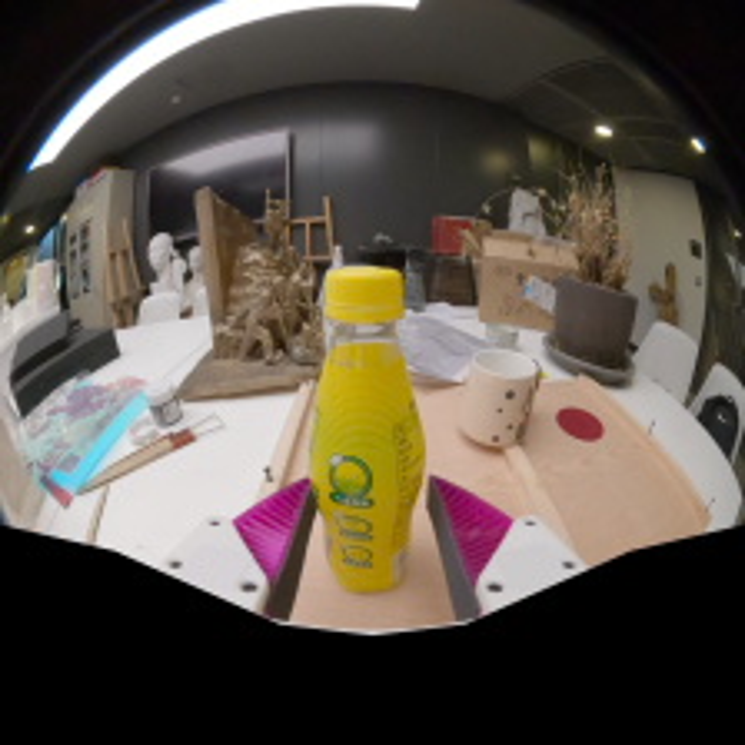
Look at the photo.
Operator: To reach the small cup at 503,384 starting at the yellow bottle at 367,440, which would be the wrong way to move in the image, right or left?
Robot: Left.
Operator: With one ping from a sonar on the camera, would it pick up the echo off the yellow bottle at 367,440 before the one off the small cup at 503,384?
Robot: Yes.
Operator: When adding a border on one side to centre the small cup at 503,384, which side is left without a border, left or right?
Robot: Left.
